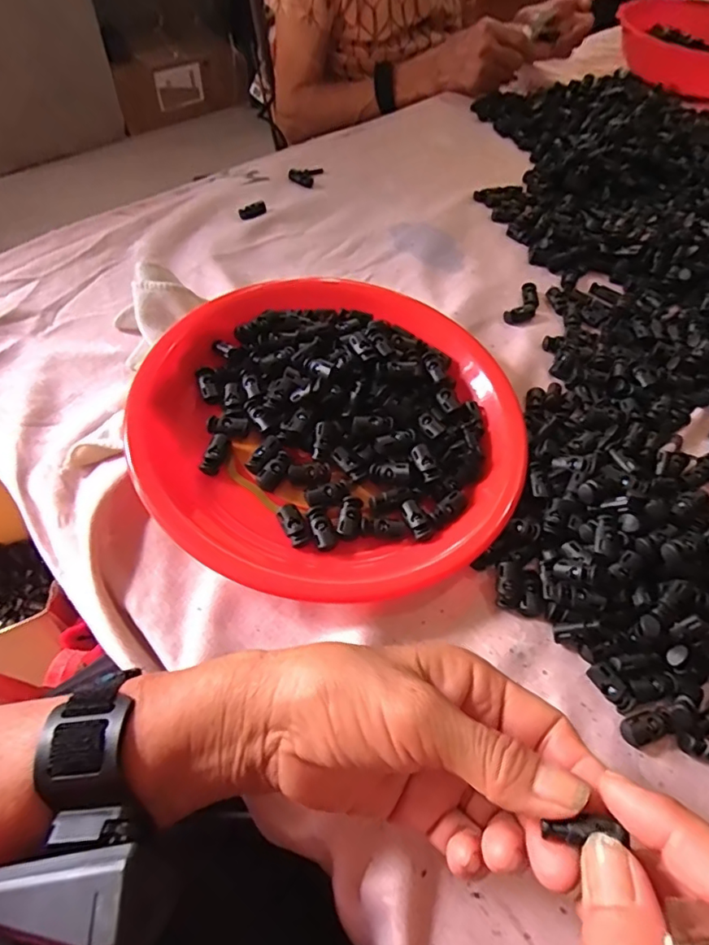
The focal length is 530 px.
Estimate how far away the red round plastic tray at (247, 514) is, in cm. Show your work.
Edges: (125, 441), (527, 441)
Actual size ≈ 27.4 cm
Size in the image = 527 - 125 = 402 px
Depth = focal length * actual size / size in the image = 530 * 27.4 / 402 = 36.1 cm
